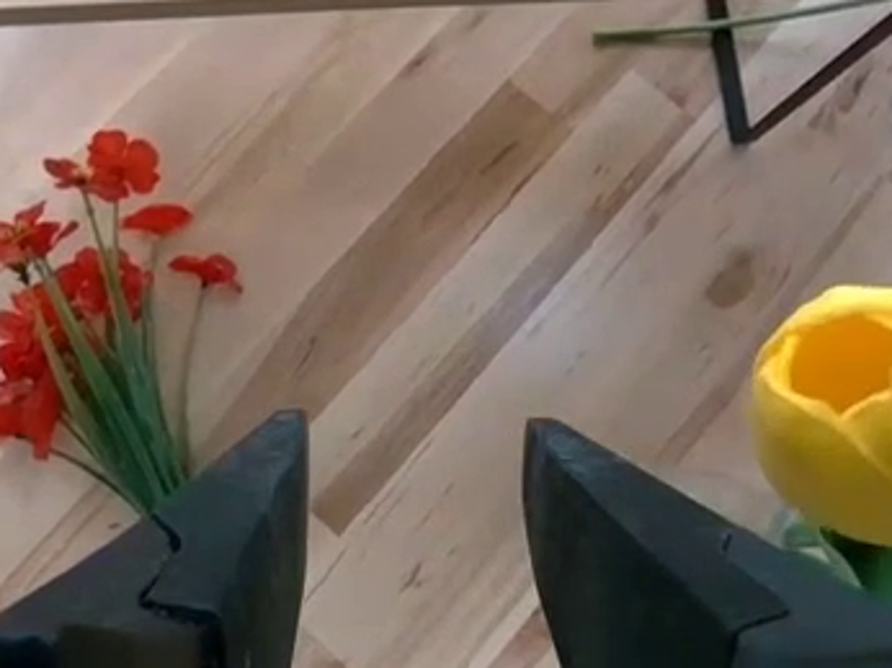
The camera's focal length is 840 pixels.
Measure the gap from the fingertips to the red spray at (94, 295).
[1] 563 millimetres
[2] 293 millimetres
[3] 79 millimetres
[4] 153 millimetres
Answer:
[2] 293 millimetres
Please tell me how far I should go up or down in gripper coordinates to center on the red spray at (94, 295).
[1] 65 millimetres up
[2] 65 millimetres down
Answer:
[2] 65 millimetres down
